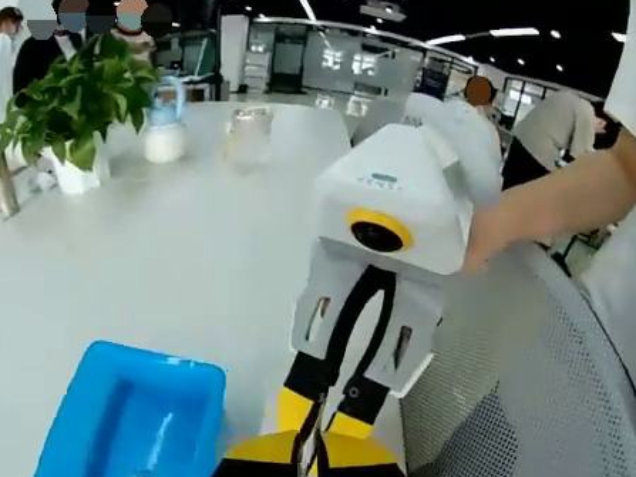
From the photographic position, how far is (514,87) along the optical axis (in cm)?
437.8

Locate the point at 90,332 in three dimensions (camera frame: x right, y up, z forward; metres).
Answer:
(-0.249, -0.091, 0.246)

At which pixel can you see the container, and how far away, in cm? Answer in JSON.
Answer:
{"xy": [121, 447], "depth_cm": 15.8}

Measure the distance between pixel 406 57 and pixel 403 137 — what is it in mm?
6244

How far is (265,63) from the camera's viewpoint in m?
5.228

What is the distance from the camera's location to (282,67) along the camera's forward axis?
5316 millimetres

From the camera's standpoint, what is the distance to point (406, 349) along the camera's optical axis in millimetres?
147

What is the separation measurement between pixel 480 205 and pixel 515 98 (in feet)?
20.768

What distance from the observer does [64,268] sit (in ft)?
1.041

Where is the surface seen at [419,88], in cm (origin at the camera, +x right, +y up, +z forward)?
(192.6, 296.8, 510.9)

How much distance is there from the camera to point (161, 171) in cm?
60.4

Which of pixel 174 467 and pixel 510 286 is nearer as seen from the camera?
pixel 174 467

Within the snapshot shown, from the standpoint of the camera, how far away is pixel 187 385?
198 mm

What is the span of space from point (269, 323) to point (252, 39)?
629.0 cm

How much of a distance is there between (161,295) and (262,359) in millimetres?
146

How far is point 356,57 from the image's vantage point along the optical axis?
5.144 m

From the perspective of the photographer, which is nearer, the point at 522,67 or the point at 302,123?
the point at 302,123

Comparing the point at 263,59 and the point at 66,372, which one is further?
the point at 263,59
